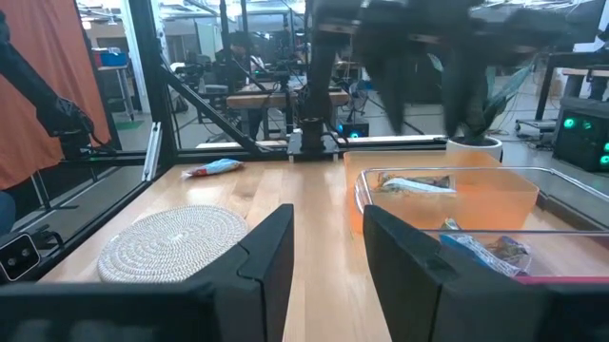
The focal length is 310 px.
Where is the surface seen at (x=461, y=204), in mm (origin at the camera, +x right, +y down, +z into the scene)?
(206, 43, 399)

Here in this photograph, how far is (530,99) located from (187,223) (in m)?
4.38

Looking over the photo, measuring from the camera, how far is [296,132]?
2.736 feet

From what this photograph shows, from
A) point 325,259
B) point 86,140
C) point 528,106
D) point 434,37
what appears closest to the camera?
point 434,37

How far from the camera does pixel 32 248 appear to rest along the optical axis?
1.239 ft

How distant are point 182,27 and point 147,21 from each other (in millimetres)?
3142

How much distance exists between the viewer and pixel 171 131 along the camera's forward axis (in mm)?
733

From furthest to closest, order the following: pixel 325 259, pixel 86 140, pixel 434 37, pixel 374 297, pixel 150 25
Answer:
pixel 86 140 → pixel 150 25 → pixel 325 259 → pixel 374 297 → pixel 434 37

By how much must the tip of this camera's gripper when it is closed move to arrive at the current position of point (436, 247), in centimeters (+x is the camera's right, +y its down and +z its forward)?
(2.1, 0.0, -3.6)

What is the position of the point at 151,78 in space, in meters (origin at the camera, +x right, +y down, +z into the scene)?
(-0.339, -0.209, 0.687)

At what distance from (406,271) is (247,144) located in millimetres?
695

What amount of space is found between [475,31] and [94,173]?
84.7 cm

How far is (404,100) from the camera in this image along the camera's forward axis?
243 millimetres

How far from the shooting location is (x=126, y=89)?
3.77 meters

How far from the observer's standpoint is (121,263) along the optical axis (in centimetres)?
37.7

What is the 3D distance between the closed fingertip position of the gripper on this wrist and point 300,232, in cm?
34.6

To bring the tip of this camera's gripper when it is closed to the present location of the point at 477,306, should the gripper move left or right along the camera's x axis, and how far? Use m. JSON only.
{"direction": "right", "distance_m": 0.017}

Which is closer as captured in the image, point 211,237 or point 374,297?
point 374,297

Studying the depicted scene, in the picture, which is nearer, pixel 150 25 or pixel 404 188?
pixel 404 188

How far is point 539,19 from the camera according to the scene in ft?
0.77

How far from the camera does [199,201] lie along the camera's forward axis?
0.55 metres

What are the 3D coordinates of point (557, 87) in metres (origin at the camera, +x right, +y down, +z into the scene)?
(2.780, -0.918, 3.345)

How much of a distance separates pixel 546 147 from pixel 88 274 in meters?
3.47

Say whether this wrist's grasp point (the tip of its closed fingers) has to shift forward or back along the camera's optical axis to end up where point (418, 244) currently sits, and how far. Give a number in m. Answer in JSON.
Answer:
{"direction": "back", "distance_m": 0.034}

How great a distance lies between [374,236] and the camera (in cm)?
9.4

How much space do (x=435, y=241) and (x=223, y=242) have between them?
0.37 meters
